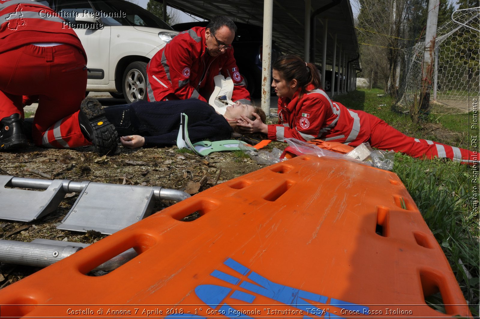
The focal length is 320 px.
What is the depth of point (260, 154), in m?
2.992
